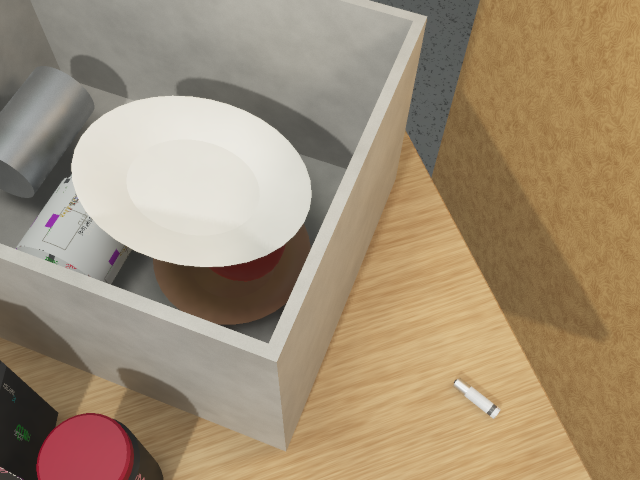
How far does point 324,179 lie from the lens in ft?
2.372

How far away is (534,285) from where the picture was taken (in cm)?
113.4

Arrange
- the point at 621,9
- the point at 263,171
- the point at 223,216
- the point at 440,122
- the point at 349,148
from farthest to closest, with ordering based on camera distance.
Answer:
1. the point at 440,122
2. the point at 621,9
3. the point at 349,148
4. the point at 263,171
5. the point at 223,216

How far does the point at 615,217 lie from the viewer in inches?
34.26

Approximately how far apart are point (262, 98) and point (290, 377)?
31.8 centimetres

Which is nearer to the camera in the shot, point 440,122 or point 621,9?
point 621,9

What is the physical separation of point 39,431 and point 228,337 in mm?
252

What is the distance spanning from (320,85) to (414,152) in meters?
0.157

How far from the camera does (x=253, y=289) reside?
0.655 meters

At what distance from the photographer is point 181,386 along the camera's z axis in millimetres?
532

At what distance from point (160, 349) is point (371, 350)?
229 mm

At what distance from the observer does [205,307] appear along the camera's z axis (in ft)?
2.083

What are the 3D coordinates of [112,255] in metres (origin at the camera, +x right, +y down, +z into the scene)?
(-0.182, 0.014, 0.611)

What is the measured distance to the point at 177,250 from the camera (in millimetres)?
504

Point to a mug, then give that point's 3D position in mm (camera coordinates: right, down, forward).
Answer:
(39, 128), at (-255, -102, 633)

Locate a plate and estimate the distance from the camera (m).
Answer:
[191,181], 0.565 m

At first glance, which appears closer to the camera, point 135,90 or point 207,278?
point 207,278

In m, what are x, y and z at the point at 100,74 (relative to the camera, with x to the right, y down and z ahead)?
(-0.237, -0.179, 0.753)

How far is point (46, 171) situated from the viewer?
647mm
